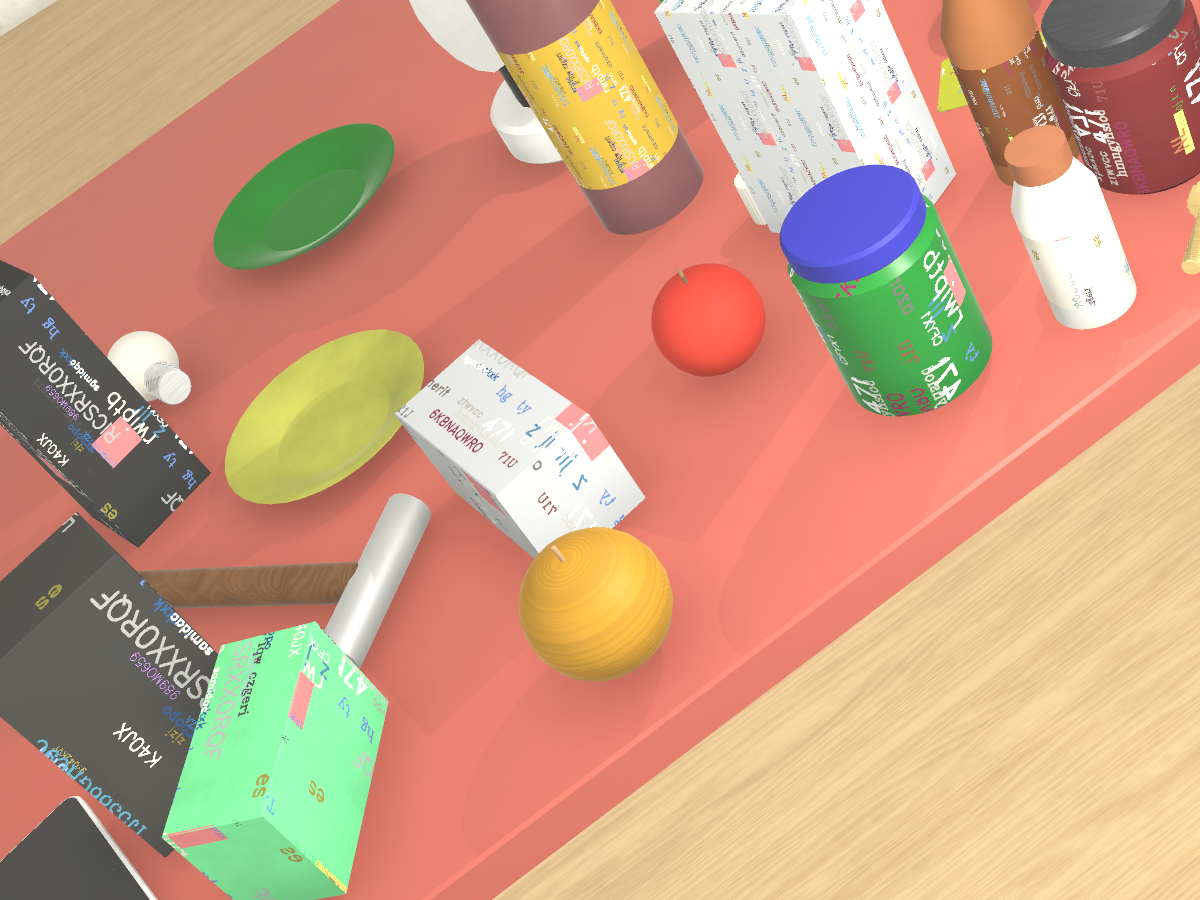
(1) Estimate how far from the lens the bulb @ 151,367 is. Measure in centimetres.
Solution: Around 125.9 centimetres
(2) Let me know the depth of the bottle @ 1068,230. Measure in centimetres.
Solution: Around 86.7 centimetres
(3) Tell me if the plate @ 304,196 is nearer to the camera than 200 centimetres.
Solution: Yep
